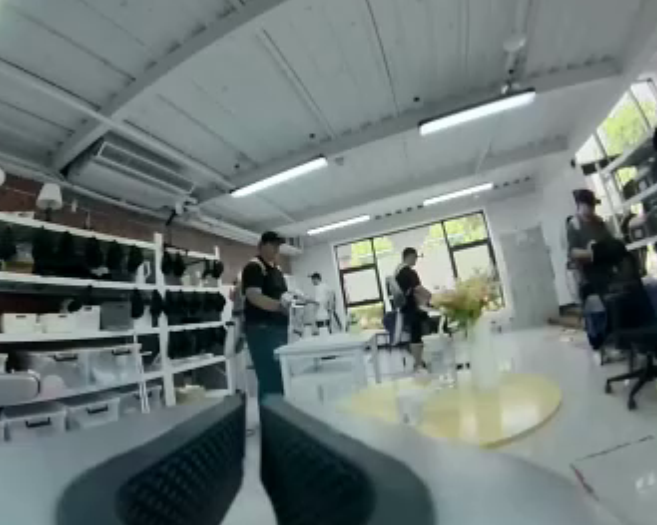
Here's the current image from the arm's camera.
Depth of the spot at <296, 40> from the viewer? 195 cm.
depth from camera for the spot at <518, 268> 558 cm.
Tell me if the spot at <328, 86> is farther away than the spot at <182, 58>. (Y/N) Y.
